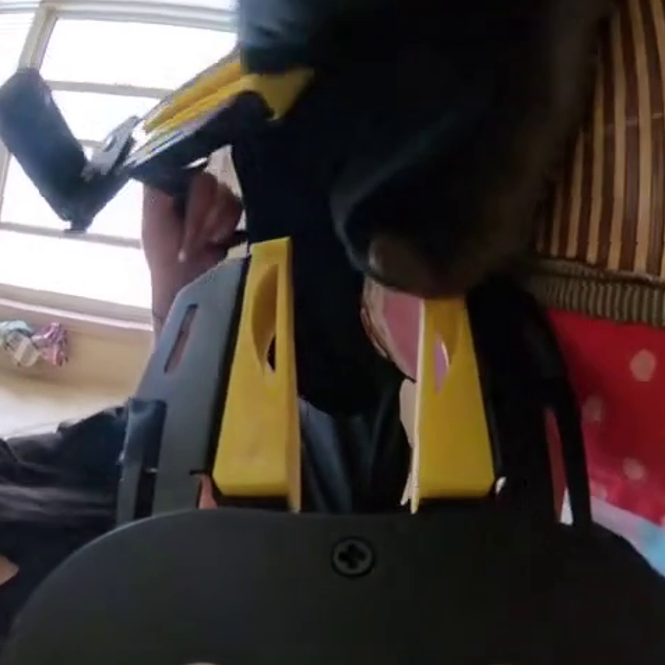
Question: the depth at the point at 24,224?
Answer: ~1.66 meters

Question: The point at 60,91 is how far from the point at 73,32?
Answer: ~0.38 meters

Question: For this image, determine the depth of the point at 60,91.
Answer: ~1.53 meters

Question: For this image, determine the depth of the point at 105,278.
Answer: ~1.80 meters

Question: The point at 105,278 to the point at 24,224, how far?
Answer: ~0.58 meters

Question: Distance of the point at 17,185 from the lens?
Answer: ~1.61 meters

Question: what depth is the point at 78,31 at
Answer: ~1.47 meters

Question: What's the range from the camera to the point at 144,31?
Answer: ~1.56 meters

